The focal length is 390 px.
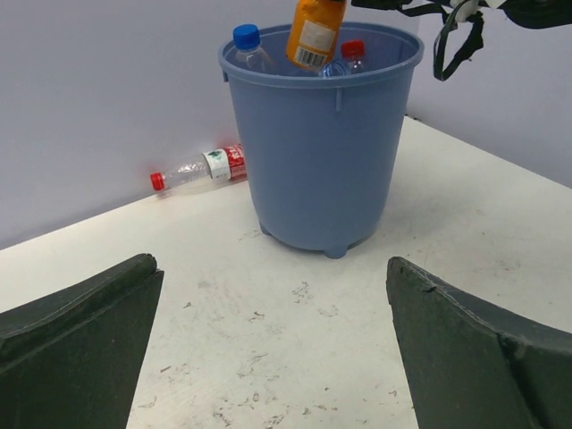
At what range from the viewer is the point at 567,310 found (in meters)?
0.474

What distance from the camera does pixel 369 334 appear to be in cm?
46.2

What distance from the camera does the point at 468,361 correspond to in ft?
0.266

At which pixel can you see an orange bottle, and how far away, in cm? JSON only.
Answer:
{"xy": [315, 32], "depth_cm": 40.0}

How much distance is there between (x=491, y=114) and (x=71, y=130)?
788 mm

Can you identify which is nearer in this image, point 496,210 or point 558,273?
point 558,273

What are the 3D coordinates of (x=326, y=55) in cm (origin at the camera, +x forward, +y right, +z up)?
(42.4, 4.5, 17.3)

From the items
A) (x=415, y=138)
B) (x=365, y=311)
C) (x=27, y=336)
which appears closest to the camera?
(x=27, y=336)

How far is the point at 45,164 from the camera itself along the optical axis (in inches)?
23.51

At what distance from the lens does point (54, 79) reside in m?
0.548

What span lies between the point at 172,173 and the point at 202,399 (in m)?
0.422

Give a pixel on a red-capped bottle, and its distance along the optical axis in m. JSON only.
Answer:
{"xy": [352, 52], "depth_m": 0.544}

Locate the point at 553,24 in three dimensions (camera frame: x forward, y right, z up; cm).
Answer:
(27.4, 19.0, 13.5)

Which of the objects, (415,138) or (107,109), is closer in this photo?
(107,109)

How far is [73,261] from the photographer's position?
1.921 feet

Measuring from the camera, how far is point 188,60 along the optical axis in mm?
638

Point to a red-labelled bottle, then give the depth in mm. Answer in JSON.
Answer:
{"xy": [202, 170], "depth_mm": 712}

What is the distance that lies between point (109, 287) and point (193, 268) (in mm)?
469

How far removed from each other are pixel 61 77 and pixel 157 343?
1.315 feet

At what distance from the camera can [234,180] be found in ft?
2.416

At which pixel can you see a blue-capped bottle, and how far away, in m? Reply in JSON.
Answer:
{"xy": [247, 45], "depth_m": 0.435}
